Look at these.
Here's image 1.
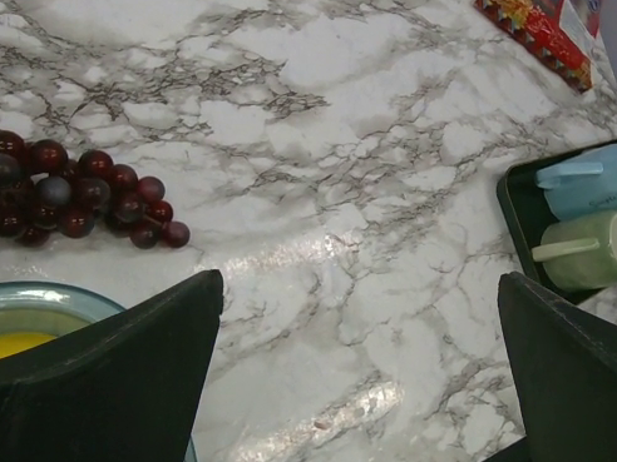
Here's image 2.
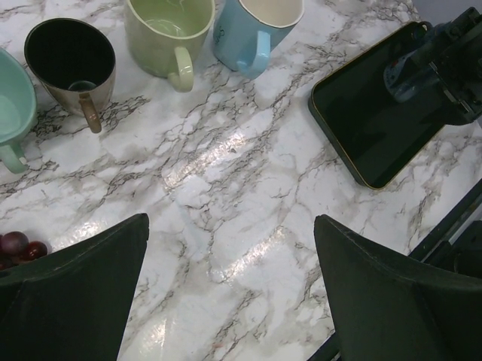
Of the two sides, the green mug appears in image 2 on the left.
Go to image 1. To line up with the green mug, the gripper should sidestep right.
